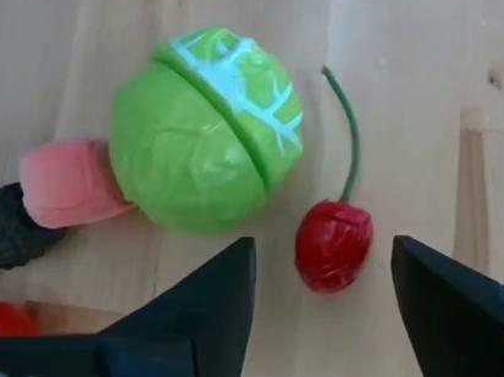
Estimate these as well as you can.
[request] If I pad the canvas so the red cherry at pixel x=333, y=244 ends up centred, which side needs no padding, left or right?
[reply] Left.
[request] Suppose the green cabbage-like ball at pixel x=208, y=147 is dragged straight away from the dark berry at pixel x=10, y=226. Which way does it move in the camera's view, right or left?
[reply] Right.
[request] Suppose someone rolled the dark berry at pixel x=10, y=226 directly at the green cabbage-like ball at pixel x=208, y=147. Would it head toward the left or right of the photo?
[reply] Right.
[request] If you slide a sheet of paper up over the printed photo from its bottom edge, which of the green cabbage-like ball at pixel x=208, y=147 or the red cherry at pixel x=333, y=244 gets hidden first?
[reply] The red cherry.
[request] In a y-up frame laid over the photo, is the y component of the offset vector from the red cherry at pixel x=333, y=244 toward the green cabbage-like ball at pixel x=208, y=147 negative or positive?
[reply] Positive.
